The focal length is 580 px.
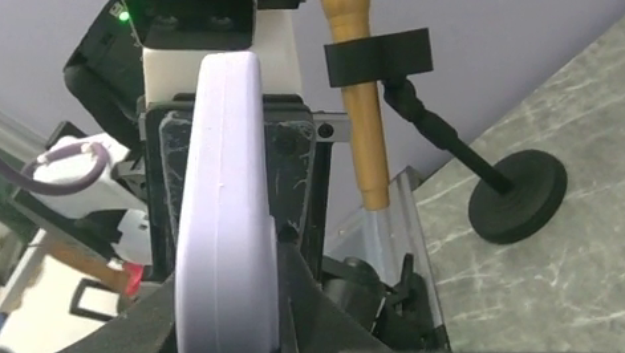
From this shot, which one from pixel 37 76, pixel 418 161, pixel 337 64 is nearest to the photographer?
pixel 337 64

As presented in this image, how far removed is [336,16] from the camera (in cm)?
51.2

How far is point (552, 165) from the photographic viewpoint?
58.8 centimetres

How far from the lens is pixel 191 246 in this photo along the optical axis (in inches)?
3.24

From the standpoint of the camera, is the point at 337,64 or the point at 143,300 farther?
the point at 337,64

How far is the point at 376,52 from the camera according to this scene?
516 millimetres

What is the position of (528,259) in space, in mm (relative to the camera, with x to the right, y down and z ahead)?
(204, 79, 562)

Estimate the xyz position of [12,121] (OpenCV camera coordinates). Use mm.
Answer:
(-415, -76, 764)

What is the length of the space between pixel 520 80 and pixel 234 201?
28.12 inches

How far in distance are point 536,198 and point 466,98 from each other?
0.701 ft

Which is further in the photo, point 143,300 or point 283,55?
point 283,55

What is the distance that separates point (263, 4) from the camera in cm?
19.4

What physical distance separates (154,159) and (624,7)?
0.659 metres

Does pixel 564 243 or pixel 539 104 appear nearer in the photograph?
pixel 564 243

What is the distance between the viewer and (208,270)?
80mm

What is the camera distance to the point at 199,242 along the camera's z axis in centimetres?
8.2

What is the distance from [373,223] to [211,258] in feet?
2.407

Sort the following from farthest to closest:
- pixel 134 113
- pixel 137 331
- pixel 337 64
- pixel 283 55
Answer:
pixel 337 64 > pixel 134 113 > pixel 283 55 > pixel 137 331

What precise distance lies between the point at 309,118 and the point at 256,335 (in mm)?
130

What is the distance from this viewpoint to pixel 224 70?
0.113 meters

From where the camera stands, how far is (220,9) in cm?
18.6

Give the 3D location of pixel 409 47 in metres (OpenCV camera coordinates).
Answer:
(0.086, -0.117, 0.528)
